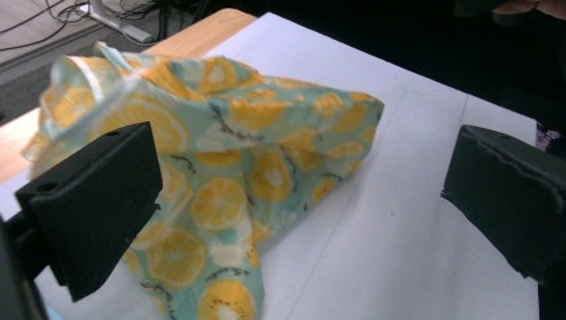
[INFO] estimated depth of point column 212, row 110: 7.7 in.
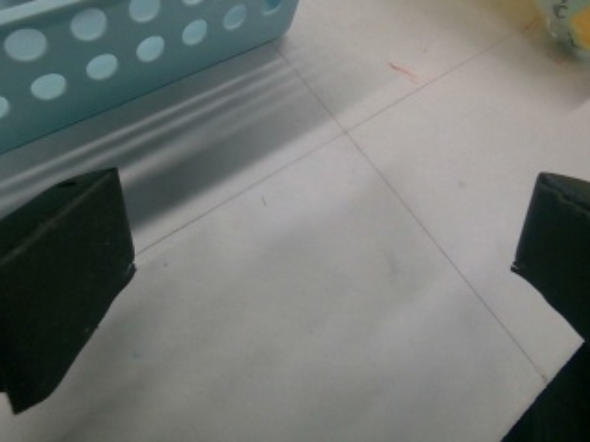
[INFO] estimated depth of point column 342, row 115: 6.0 in.
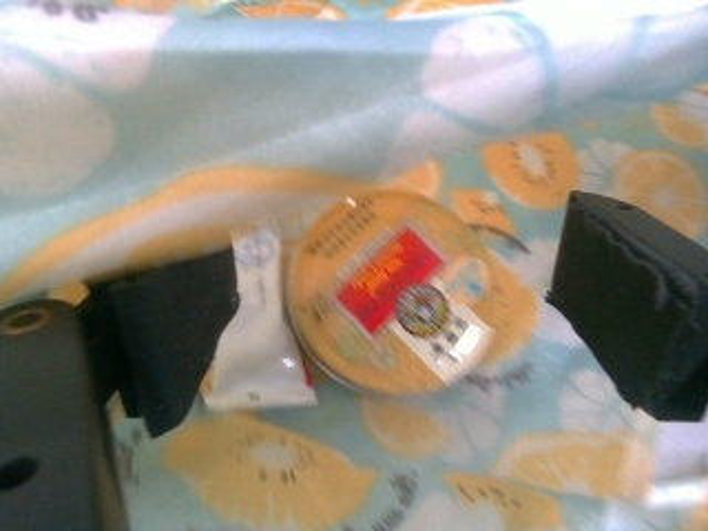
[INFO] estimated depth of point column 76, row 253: 3.2 in.
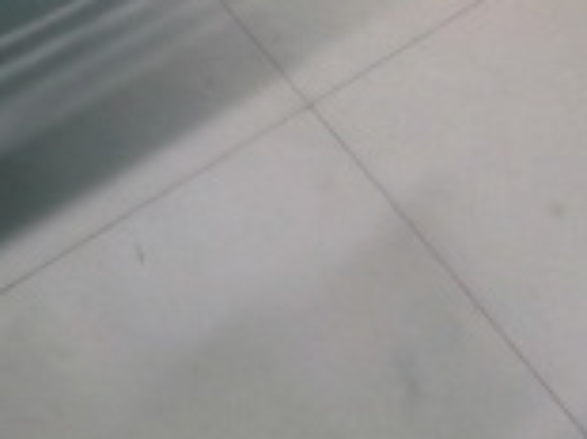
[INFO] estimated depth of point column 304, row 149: 5.8 in.
